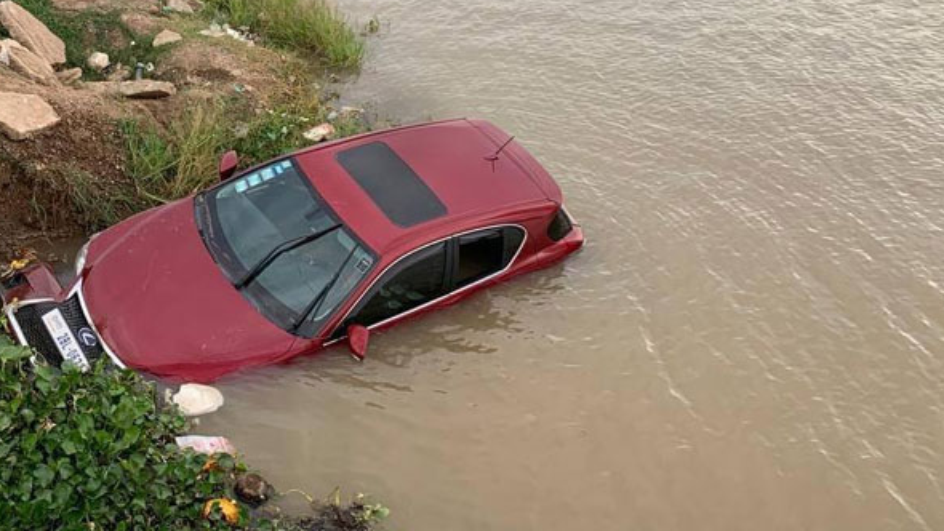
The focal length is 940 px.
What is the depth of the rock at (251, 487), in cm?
539.5
